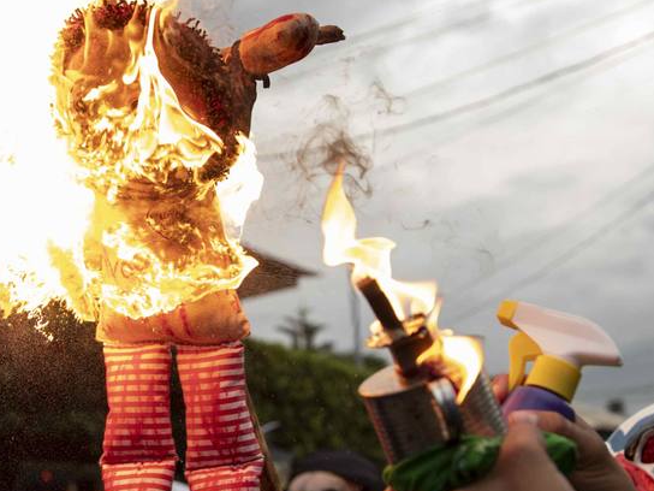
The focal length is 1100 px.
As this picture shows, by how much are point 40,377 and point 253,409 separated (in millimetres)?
915

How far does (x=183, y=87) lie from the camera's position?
262 centimetres

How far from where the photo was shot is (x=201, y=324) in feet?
8.88

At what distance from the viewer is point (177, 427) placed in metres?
3.15

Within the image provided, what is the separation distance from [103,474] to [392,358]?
149cm

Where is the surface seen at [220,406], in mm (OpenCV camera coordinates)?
(-261, 393, 2693)

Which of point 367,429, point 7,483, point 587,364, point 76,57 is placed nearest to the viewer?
point 587,364

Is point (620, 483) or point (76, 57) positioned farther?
point (76, 57)

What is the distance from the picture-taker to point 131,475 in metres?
2.69

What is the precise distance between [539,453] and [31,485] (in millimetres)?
9521

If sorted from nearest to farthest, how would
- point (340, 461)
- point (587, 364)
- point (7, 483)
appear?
point (587, 364) → point (340, 461) → point (7, 483)

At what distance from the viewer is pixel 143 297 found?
2.64m

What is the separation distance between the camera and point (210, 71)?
2.67m

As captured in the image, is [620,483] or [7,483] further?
[7,483]

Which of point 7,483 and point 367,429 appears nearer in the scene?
point 7,483

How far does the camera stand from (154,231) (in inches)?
103

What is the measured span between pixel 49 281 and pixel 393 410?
159 centimetres

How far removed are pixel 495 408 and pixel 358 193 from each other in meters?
1.45

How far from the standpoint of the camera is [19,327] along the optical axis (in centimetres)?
323

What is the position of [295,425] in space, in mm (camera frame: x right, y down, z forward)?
(-501, 2725, 16855)

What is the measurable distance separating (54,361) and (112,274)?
0.84 meters

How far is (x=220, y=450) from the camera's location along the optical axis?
269cm

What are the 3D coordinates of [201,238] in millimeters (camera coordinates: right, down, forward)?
(-306, -16, 2670)
